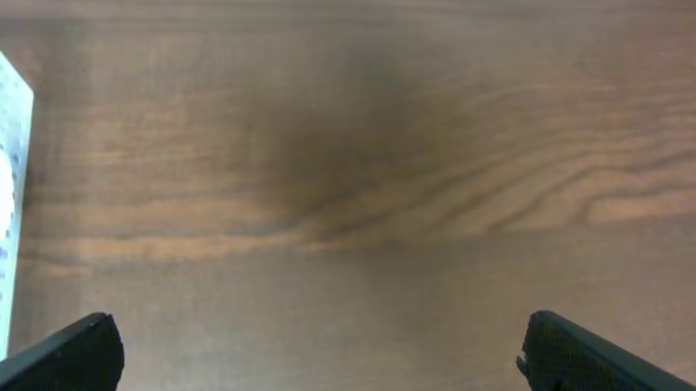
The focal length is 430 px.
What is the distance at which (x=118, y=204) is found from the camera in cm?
29.6

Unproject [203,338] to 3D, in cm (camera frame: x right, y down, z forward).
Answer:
(-9.5, 9.4, 27.6)

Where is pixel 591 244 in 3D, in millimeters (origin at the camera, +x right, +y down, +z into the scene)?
(181, 37, 334)

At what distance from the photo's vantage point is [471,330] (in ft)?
0.990

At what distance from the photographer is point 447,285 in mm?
309

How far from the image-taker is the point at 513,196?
339 millimetres

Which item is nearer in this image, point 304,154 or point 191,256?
point 191,256

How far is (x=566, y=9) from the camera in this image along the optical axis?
40.8 centimetres

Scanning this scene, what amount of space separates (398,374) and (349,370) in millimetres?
32

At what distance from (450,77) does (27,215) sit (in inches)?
13.45

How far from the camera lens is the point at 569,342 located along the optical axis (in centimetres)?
8.3

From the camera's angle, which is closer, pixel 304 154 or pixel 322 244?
pixel 322 244

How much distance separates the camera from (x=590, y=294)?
32.1cm

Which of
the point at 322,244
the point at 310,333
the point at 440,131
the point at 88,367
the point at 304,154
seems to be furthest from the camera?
the point at 440,131

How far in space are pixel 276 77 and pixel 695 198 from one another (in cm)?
34.6

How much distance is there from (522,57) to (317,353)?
299 millimetres

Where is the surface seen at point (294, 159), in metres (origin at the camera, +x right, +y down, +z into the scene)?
(-0.041, -0.027, 0.325)

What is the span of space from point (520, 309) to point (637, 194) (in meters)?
0.140

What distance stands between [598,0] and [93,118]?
0.457 metres

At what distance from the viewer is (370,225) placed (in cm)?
31.6

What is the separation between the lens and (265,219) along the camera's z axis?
307mm

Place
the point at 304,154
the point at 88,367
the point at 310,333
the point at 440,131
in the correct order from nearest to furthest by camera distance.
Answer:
the point at 88,367 < the point at 310,333 < the point at 304,154 < the point at 440,131
